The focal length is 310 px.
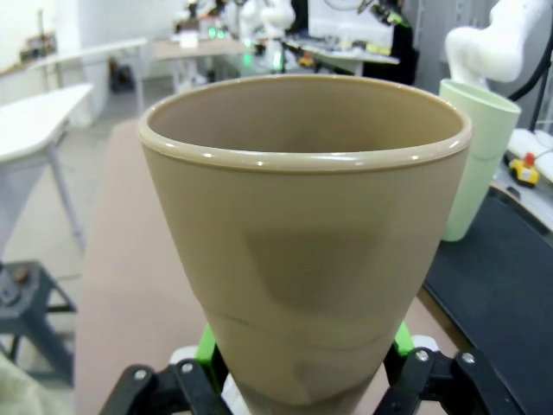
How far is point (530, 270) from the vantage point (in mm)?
273

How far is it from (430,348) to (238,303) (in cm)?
7.5

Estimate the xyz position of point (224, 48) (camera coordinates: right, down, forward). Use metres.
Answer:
(-0.308, -0.971, 1.692)

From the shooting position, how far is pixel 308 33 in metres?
2.082

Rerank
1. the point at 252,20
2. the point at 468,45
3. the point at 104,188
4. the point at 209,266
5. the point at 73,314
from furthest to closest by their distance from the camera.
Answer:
the point at 252,20 > the point at 73,314 > the point at 468,45 > the point at 104,188 > the point at 209,266

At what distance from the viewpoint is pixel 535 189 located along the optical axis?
2.456ft

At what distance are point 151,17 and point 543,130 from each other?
442.5cm

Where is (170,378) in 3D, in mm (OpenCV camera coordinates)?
(-33, 52, 87)

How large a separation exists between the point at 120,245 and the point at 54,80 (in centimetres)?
341.4

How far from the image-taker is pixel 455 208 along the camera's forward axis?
0.285m

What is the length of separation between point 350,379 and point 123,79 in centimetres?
466.9

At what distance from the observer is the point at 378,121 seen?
3.99 inches

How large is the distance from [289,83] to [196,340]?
0.604 feet

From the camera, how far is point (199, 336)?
214 mm

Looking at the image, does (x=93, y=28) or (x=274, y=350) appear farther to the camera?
(x=93, y=28)

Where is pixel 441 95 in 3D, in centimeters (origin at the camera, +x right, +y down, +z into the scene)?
(15.6, -11.0, 25.6)

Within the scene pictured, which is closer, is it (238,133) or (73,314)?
(238,133)

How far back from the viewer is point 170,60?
4.889 feet

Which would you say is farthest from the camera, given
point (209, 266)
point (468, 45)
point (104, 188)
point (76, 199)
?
point (76, 199)

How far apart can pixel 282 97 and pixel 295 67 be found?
6.366ft

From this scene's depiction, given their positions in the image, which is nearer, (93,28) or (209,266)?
(209,266)

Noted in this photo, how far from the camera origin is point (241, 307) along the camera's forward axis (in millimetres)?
68

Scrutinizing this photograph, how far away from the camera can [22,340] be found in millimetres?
890
